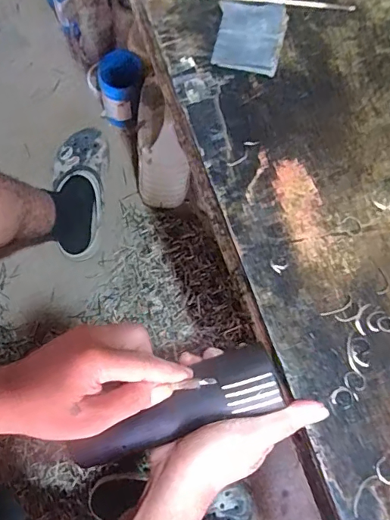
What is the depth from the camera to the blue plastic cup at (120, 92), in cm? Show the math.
Edge pixels: (129, 50), (112, 124)
Real size across the line of sight ≈ 15.6 cm
Apparent size = √((129 − 112)² + (124 − 50)²) = 76 px
Focal length ≈ 470 px
Depth = focal length × real size / apparent size = 470 × 15.6 / 76 = 96.5 cm
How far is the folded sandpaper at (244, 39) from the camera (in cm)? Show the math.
Edge pixels: (255, 5), (244, 72)
Real size across the line of sight ≈ 6.4 cm
Apparent size = √((255 − 244)² + (72 − 5)²) = 68 px
Depth = focal length × real size / apparent size = 470 × 6.4 / 68 = 44.2 cm
